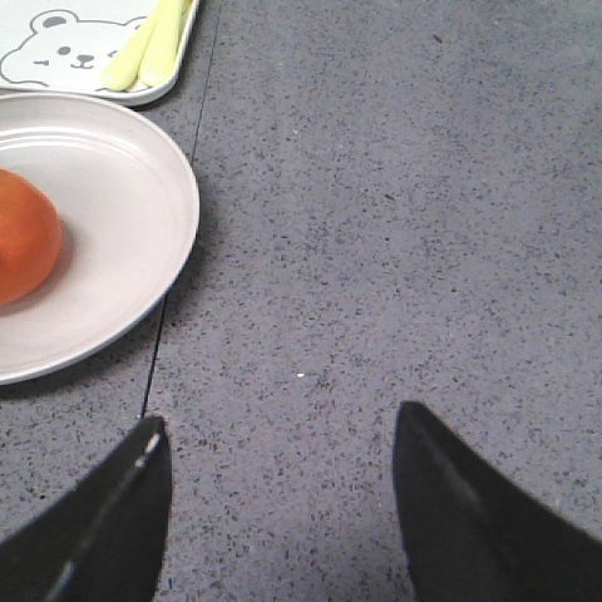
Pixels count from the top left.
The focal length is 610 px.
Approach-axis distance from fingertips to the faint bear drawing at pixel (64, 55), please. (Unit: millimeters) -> That'd be 376 mm.
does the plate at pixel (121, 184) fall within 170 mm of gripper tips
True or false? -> False.
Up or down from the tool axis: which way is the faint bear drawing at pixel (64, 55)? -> You'd move up.
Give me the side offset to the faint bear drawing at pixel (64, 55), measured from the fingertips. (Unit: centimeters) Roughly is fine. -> Probably 15 cm to the left.
